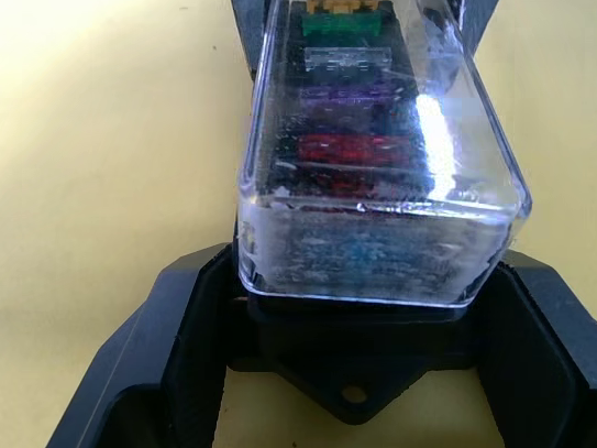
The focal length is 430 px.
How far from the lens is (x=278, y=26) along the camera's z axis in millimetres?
92

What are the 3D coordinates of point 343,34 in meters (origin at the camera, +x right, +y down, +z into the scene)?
(0.009, -0.040, 0.090)

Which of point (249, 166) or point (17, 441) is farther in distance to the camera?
point (17, 441)

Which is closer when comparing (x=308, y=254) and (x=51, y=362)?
(x=308, y=254)

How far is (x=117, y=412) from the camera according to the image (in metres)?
0.056

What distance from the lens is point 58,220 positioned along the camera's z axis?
0.127m

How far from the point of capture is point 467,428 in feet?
0.277

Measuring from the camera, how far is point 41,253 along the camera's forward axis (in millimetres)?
120

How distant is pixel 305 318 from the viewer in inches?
2.90

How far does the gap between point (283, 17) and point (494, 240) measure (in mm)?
65

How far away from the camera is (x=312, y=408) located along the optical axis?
8.7cm

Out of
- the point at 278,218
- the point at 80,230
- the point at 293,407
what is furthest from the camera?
the point at 80,230

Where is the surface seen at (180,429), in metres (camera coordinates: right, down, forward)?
(-0.017, 0.029, 0.061)

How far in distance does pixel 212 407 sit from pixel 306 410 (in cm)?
2.1

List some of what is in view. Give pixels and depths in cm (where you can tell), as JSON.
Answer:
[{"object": "fuse box", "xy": [352, 364], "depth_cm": 8.0}, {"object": "clear cover", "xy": [379, 144]}]

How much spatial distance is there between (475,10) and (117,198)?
0.354ft

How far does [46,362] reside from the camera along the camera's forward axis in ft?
0.326

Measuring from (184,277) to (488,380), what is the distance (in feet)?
0.189
